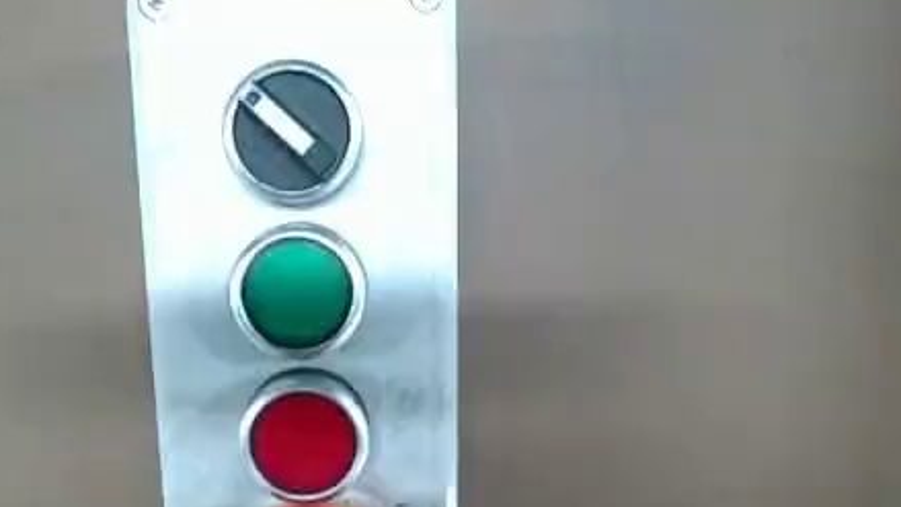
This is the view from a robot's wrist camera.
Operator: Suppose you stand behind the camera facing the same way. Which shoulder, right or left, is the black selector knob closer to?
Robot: left
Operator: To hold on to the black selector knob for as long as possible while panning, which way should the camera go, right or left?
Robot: left
